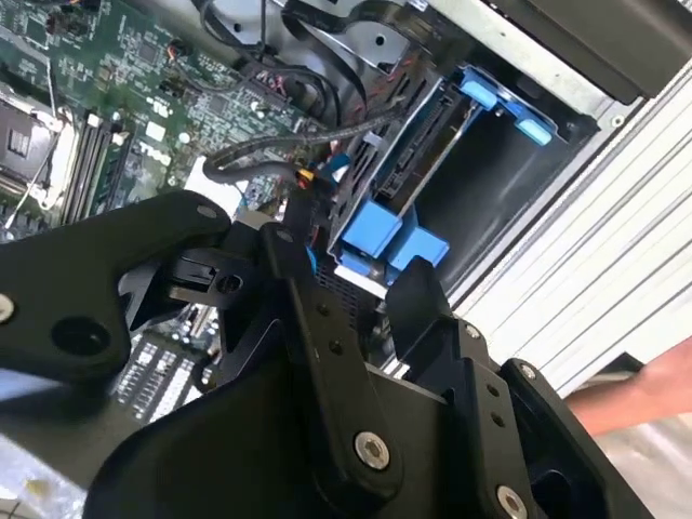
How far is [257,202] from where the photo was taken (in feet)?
1.16

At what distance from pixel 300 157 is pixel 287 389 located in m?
0.27

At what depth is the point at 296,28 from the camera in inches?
11.72

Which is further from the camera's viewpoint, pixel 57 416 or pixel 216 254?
pixel 216 254

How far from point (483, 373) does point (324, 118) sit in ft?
0.86

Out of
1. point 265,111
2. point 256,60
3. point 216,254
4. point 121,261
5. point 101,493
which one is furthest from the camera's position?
point 265,111

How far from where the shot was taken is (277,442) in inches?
2.67

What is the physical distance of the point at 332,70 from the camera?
311mm

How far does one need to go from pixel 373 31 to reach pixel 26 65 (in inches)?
10.55

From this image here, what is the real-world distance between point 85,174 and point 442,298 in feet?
1.04

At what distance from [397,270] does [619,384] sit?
0.54 metres

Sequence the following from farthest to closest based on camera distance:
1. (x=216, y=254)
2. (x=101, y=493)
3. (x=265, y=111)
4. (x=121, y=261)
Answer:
(x=265, y=111) → (x=216, y=254) → (x=121, y=261) → (x=101, y=493)

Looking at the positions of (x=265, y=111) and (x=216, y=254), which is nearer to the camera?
(x=216, y=254)

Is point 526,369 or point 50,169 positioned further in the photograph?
point 50,169

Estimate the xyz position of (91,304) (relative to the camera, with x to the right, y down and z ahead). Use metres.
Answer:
(-0.040, 0.007, 0.068)

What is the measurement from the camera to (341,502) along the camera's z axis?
61 mm

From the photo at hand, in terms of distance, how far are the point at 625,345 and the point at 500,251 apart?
32.7cm

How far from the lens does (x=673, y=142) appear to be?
0.33 m

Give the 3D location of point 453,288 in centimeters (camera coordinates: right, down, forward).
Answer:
(5.8, 1.6, 22.8)

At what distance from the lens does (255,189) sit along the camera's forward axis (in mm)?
349

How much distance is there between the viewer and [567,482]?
0.09 meters

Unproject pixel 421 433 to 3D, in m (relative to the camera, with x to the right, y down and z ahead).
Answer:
(0.015, 0.035, 0.084)

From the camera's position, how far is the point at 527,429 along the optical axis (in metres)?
0.10
